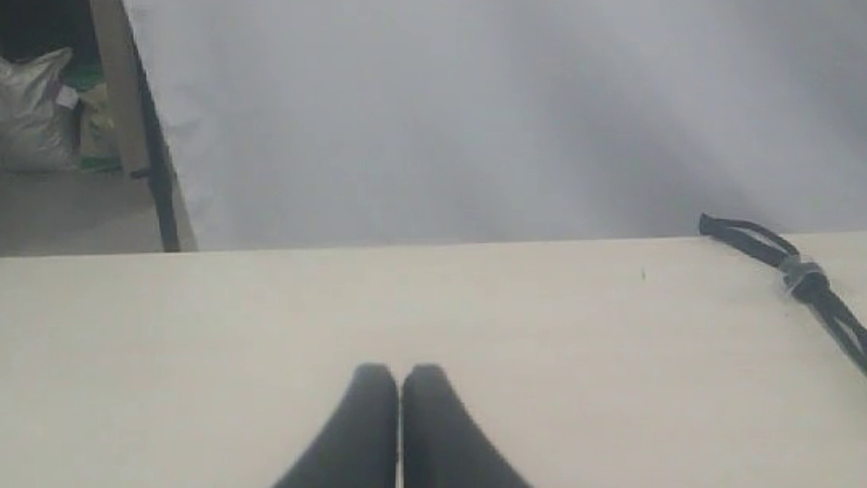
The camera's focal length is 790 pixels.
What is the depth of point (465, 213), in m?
0.994
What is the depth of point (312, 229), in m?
1.011
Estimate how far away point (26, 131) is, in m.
2.820
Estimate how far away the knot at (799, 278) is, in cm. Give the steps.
True size ≈ 3.0 cm
Endpoints: (787, 287), (820, 264)
Size in pixels = √((820 − 787)² + (287 − 264)²) = 40 px
Depth = focal length × true size ÷ size in pixels = 790 × 3.0 ÷ 40 = 59.2 cm
